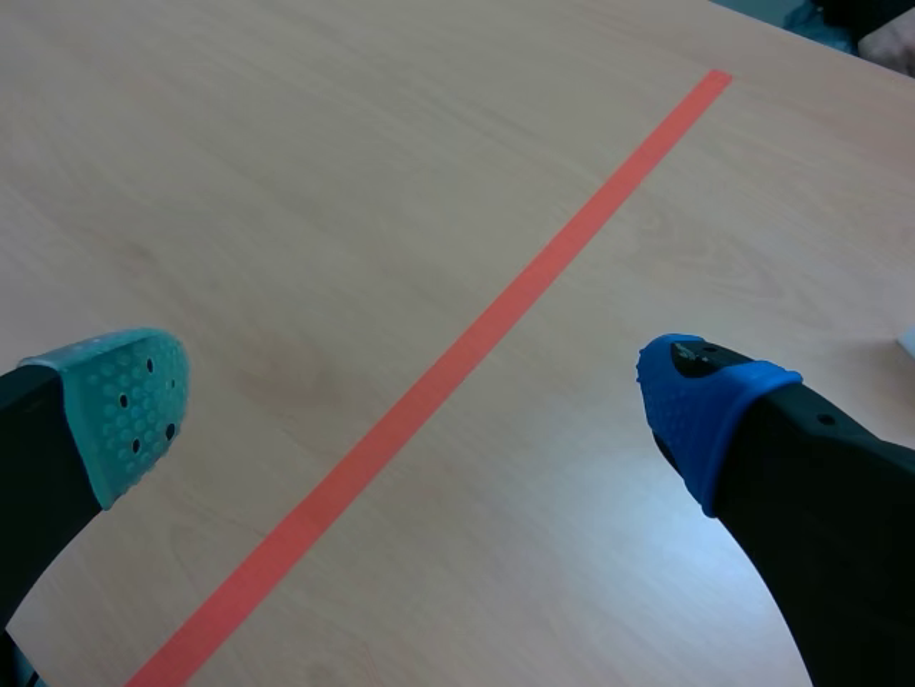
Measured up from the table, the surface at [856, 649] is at 217 millimeters.
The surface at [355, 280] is 0 millimeters above the table.
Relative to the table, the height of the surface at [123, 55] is 0 millimeters.
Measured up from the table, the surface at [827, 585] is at 216 millimeters.
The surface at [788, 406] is 221 millimeters above the table.
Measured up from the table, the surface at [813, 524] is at 218 millimeters.
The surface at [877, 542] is 227 millimeters above the table.
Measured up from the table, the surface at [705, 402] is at 209 millimeters.
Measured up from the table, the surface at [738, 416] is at 214 millimeters.
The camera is 293 millimeters above the table.
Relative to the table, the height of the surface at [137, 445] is 201 millimeters.
